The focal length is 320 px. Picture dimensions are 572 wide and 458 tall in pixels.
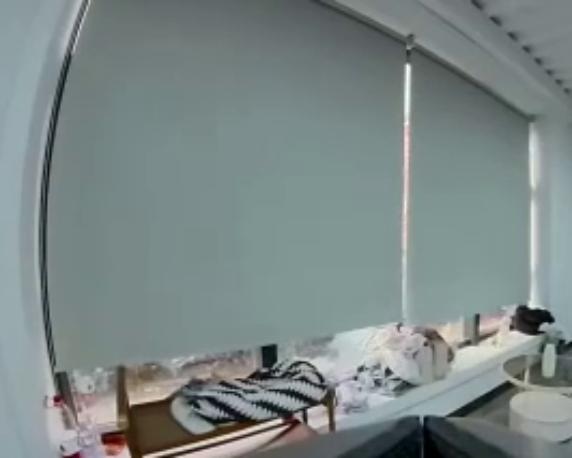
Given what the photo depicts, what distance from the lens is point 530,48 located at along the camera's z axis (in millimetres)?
2005

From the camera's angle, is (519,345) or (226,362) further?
(519,345)

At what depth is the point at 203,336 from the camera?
1416 millimetres

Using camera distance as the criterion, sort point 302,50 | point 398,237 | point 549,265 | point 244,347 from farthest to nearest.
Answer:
1. point 549,265
2. point 398,237
3. point 302,50
4. point 244,347

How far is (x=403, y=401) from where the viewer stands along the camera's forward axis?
1561 mm

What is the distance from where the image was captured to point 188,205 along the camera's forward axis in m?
1.427

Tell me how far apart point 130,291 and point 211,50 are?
105.2 centimetres

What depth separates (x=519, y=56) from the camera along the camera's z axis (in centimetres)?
200.3

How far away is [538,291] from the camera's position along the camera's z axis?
239.5 centimetres

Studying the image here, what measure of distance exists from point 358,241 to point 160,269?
95.3cm

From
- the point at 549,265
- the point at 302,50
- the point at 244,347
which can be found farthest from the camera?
the point at 549,265

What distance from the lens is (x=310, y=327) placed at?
1.604m

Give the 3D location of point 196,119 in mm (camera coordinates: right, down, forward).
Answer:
(-390, -457, 1448)

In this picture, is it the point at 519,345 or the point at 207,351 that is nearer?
the point at 207,351

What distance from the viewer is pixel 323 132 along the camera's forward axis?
1669 mm

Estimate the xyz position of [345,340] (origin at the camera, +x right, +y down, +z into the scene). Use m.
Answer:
(0.355, 0.732, 2.053)

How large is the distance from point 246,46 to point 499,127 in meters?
2.097

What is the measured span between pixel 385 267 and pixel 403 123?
2.935 ft

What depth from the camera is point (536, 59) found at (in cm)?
211.1

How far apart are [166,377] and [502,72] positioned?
3.104 meters

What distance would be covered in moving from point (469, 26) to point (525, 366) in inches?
90.73

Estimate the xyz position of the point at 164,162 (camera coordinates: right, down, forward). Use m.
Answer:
(-0.496, -0.267, 1.398)

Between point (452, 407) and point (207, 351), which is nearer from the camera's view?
point (207, 351)
